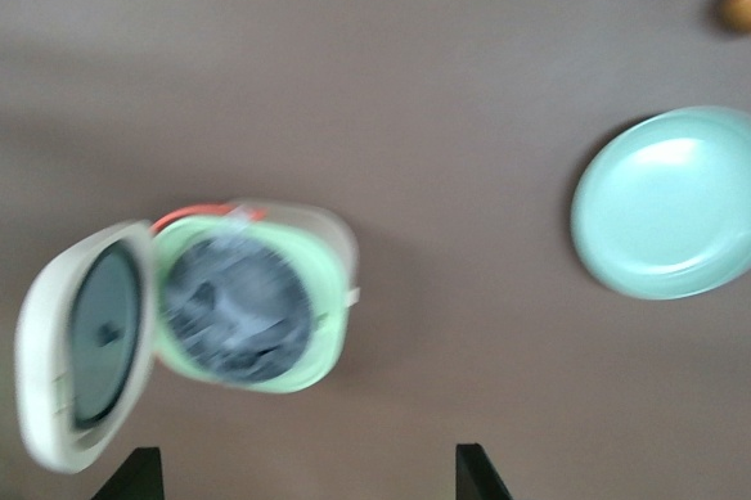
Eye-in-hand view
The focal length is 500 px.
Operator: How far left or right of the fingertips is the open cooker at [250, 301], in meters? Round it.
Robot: Left by 0.07 meters.
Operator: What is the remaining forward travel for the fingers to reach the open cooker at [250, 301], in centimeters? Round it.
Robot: ~28 centimeters.
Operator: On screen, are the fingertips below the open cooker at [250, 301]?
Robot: Yes.
